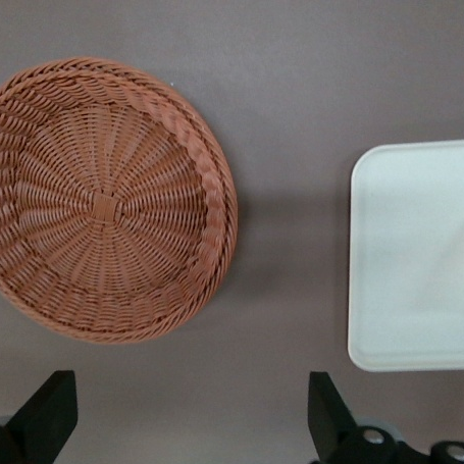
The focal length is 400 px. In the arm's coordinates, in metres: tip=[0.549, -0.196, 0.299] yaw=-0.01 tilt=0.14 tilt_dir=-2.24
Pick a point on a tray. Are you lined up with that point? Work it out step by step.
Tray: at (406, 306)
Where the gripper would land: (231, 237)
Gap right in the picture ≈ 0.202 m
Gap up in the picture ≈ -0.096 m
Picture right, in the arm's axes = (cos(yaw), sin(yaw)) = (cos(-0.01), sin(-0.01)) = (1.000, -0.010)
Picture up, in the arm's axes = (-sin(yaw), cos(yaw)) = (0.010, 1.000)
Move = gap right × picture right + gap up × picture up = 0.202 × (1.000, -0.010) + (-0.096) × (0.010, 1.000) = (0.201, -0.098) m
Goal = tip + move = (0.549, -0.196) + (0.201, -0.098) = (0.750, -0.294) m
Distance to move = √(0.201² + (-0.098)²) = 0.224 m
Lined up (within 0.02 m)? 0.224 ≥ 0.02, so no
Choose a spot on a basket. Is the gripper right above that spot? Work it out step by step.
Basket: at (94, 200)
Where the gripper would land: (231, 237)
Gap right in the picture ≈ -0.156 m
Gap up in the picture ≈ 0.030 m
Picture right, in the arm's axes = (cos(yaw), sin(yaw)) = (cos(-0.01), sin(-0.01)) = (1.000, -0.010)
Picture up, in the arm's axes = (-sin(yaw), cos(yaw)) = (0.010, 1.000)
Move = gap right × picture right + gap up × picture up = -0.156 × (1.000, -0.010) + 0.030 × (0.010, 1.000) = (-0.156, 0.032) m
Goal = tip + move = (0.549, -0.196) + (-0.156, 0.032) = (0.393, -0.164) m
Distance to move = √((-0.156)² + 0.032²) = 0.159 m
Lined up (within 0.02 m)? 0.159 ≥ 0.02, so no
